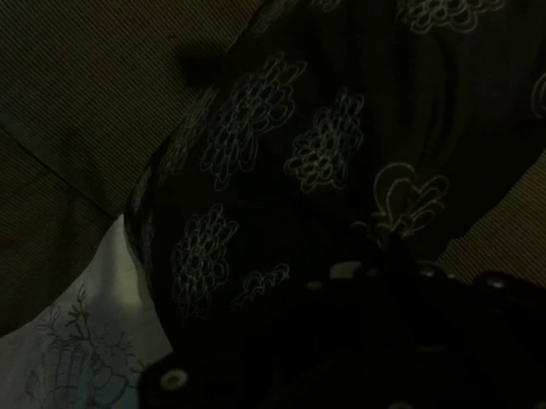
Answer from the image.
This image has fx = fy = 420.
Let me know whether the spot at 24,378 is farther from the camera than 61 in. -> Nope
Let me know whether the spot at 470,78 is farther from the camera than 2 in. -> Yep
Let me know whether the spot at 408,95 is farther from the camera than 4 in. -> Yep
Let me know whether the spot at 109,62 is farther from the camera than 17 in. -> Yep
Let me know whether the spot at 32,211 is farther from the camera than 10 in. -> Yep
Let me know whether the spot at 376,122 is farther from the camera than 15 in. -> Nope
